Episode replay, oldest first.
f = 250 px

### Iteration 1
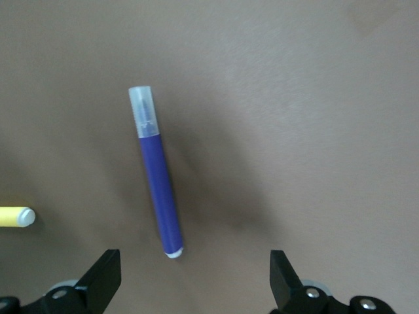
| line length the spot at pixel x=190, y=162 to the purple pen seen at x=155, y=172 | 2.8 centimetres |

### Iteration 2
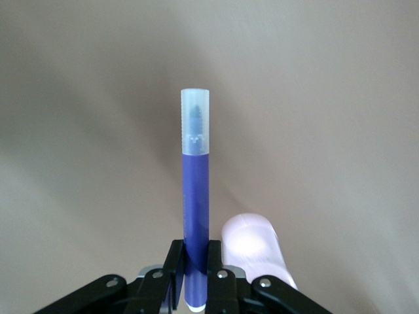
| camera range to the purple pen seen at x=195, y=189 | 14.0 centimetres |
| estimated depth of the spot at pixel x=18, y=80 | 29.1 centimetres |

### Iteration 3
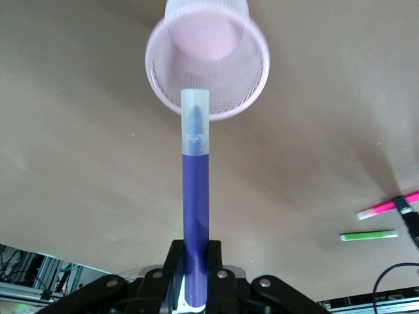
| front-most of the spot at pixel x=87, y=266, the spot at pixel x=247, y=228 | the spot at pixel x=247, y=228 |

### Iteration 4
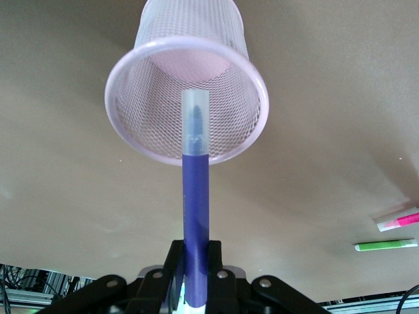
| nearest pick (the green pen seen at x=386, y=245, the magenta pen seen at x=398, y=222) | the magenta pen |
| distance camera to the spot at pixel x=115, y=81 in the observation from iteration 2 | 29.2 centimetres |
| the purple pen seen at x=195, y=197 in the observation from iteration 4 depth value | 14.2 centimetres |

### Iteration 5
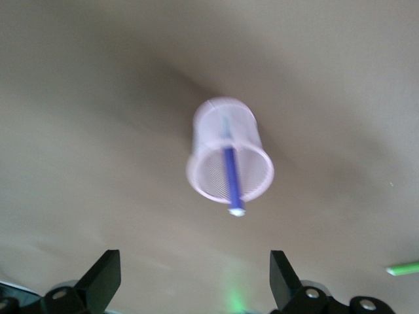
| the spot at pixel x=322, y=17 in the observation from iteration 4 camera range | 19.6 centimetres |
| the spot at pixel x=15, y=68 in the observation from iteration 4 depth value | 22.5 centimetres |
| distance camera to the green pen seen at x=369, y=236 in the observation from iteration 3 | 61.6 centimetres |
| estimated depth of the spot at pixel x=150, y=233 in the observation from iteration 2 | 39.5 centimetres |
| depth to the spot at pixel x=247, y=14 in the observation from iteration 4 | 19.3 centimetres |
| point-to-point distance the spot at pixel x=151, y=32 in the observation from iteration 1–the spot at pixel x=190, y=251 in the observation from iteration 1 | 17.3 centimetres |
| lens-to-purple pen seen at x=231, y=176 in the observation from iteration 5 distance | 31.6 centimetres |
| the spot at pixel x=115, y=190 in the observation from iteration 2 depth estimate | 35.9 centimetres |
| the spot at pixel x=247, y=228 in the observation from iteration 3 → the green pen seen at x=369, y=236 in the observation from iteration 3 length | 30.3 centimetres |
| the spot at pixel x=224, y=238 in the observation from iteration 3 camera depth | 63.1 centimetres |
